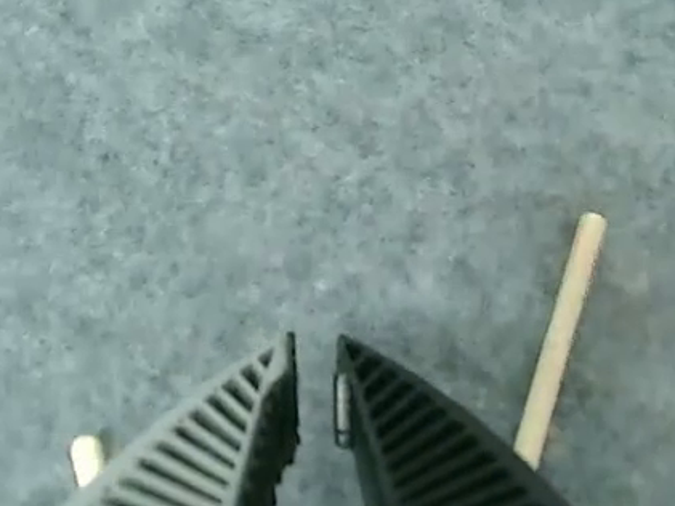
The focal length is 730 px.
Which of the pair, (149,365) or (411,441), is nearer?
(411,441)

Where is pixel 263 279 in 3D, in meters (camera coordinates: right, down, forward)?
(-0.017, 0.006, 0.169)

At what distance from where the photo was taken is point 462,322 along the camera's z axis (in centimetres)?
16.8

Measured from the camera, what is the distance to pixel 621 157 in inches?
6.91

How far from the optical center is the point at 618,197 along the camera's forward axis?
17.4cm

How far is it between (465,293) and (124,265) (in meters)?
0.079

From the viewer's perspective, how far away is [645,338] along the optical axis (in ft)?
0.551

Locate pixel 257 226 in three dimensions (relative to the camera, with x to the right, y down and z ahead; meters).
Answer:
(-0.019, -0.006, 0.171)

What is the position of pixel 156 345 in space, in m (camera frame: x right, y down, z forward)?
(-0.041, 0.021, 0.167)

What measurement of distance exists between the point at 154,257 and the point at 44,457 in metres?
0.049

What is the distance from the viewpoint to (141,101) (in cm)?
17.5

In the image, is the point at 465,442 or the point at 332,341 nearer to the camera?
the point at 465,442

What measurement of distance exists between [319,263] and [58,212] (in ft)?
0.200

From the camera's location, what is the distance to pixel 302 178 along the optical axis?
0.173 metres

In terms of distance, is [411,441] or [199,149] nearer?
[411,441]

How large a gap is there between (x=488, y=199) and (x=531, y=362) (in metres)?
0.040

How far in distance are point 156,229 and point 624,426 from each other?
0.117 m

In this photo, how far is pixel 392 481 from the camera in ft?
0.310

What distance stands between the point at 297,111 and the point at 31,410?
91mm

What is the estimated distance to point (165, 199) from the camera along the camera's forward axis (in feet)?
0.563

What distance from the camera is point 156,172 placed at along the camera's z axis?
17.2cm
